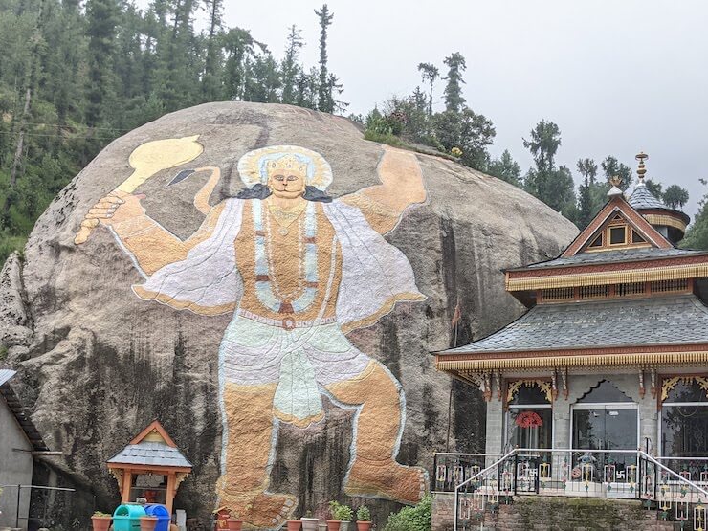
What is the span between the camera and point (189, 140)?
3479cm

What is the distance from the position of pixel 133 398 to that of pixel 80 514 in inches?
141

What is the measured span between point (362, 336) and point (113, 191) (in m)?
9.95

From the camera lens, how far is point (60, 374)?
1123 inches

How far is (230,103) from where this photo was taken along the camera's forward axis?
37.8 m

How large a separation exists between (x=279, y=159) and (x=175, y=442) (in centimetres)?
1081

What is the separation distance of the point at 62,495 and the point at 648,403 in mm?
16538

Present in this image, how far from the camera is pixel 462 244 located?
32384 mm

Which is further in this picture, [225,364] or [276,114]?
[276,114]

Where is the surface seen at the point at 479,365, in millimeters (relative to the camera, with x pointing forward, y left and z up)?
(23599, -3113, -2486)

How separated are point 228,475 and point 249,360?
11.5 ft

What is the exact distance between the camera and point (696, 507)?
18628 millimetres

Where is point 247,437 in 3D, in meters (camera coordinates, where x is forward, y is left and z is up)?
(28.08, 3.12, -5.04)

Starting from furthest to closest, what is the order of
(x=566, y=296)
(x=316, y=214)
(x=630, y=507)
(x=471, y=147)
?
(x=471, y=147), (x=316, y=214), (x=566, y=296), (x=630, y=507)

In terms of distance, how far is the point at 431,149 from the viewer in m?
39.6

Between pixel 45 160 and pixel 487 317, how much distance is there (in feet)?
111

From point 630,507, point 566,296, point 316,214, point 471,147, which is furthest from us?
point 471,147

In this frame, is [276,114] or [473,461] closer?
[473,461]

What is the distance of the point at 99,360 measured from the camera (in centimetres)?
2872

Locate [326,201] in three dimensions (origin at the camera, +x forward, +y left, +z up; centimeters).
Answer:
(3222, 92, 216)

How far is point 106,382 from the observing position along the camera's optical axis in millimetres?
28497

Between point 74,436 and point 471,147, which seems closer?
point 74,436

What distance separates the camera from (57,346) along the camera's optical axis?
95.3 ft
